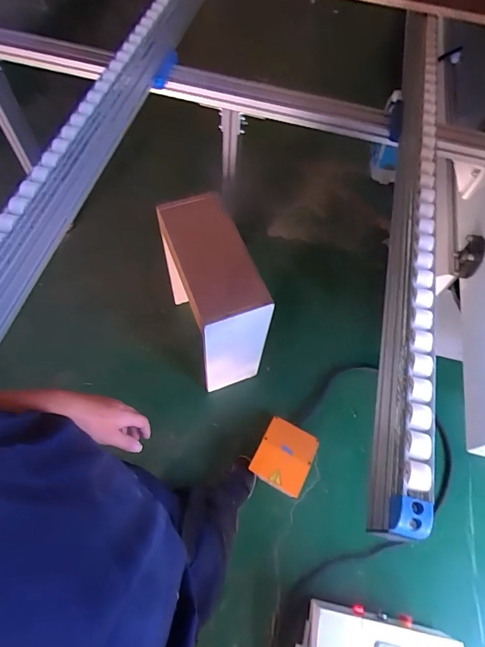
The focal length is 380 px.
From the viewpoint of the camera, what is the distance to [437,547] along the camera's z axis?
1204 mm

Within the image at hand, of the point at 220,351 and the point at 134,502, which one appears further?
the point at 220,351

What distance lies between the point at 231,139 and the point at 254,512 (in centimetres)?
122.0

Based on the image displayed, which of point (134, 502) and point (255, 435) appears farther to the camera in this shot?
point (255, 435)

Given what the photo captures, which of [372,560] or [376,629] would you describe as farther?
[372,560]

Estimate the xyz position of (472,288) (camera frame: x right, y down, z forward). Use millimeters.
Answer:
(625, -96, 1048)

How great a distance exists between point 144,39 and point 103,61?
22.2 centimetres

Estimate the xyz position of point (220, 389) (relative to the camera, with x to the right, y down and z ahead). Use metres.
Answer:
(-0.087, 0.258, 1.513)

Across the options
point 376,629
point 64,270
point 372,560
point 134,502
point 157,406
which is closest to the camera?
point 134,502

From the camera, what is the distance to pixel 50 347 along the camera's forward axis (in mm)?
1523

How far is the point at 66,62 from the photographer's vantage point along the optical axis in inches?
43.26

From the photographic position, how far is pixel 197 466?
4.273 ft

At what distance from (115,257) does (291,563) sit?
1.416m

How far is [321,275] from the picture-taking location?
169.6 centimetres

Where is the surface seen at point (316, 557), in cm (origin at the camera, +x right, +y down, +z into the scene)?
(24.0, 75.6, 124.6)

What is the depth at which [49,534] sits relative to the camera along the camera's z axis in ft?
0.799

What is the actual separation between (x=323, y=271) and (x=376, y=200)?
468 millimetres

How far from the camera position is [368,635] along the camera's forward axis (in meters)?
1.059

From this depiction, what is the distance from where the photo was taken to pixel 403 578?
3.893 ft

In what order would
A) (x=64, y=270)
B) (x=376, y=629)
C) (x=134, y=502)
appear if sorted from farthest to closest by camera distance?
(x=64, y=270), (x=376, y=629), (x=134, y=502)

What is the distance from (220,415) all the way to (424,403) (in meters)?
1.022

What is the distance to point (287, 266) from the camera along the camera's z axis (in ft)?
5.651

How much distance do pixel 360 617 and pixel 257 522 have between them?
38.9 cm
